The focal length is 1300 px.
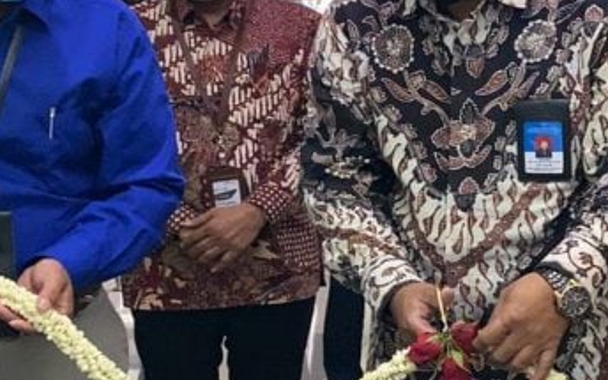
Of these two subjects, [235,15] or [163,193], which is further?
[235,15]

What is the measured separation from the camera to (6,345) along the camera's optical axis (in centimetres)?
195

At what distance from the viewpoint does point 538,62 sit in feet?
5.74

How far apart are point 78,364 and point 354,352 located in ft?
10.2

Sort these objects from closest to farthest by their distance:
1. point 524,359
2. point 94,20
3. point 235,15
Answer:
1. point 524,359
2. point 94,20
3. point 235,15

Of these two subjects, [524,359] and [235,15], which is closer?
[524,359]

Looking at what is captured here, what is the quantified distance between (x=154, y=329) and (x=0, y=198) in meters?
1.15

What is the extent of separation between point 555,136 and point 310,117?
42 cm

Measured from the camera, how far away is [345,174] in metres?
1.90

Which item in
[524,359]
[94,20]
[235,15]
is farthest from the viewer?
[235,15]

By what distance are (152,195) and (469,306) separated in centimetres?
54

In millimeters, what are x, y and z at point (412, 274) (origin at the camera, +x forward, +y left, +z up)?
(1771, -149, -116)

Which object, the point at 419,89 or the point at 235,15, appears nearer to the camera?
the point at 419,89

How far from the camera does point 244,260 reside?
298 centimetres

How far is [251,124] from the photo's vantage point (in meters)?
2.99

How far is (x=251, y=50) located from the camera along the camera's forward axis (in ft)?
9.86

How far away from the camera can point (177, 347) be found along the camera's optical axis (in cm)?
302

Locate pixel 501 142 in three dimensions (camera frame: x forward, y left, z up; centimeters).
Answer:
(176, -27, 7)

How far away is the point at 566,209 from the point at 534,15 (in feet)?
0.89

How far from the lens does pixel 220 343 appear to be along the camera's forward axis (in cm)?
309

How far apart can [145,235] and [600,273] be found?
713mm

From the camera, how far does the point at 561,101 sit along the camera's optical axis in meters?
1.71

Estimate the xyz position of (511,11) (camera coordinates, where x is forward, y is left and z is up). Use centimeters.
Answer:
(178, -29, 25)
